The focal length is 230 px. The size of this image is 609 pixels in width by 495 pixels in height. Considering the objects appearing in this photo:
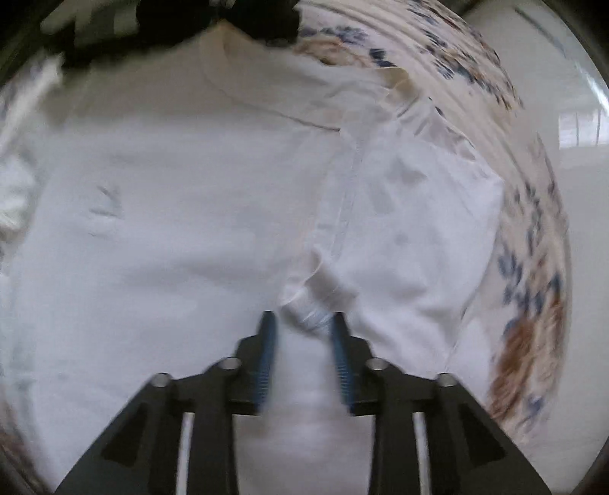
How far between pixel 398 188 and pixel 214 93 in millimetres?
144

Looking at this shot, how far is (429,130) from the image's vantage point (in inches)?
6.14

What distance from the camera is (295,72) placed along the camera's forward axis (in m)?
0.139

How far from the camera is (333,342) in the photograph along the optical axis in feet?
0.326

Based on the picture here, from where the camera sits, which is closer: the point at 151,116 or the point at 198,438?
the point at 198,438

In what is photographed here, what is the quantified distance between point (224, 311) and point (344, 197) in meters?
0.089

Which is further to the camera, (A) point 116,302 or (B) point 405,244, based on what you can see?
(B) point 405,244

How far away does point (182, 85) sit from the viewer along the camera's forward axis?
11.6 cm

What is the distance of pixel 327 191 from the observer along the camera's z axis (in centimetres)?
12.8

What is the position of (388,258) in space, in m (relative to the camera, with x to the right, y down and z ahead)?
(0.043, 0.000, 0.125)

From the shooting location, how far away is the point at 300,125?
0.135 m

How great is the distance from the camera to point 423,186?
0.472 ft

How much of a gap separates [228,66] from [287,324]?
0.615ft

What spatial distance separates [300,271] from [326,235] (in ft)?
0.077

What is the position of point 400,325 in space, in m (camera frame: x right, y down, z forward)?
(0.050, 0.038, 0.121)

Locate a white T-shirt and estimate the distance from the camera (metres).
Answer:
(183, 229), 0.107 metres

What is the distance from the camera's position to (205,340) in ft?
0.329
